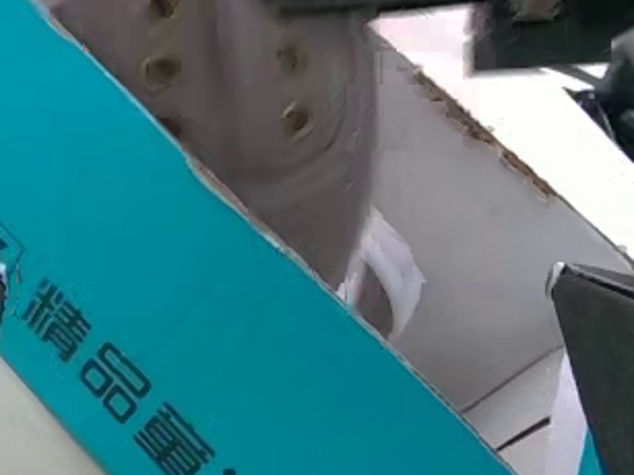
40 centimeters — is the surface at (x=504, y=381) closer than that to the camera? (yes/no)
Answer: yes
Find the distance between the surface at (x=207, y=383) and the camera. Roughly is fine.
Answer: I'd say 18 centimeters.
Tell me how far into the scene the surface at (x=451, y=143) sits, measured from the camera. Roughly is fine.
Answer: 28 centimeters, roughly.
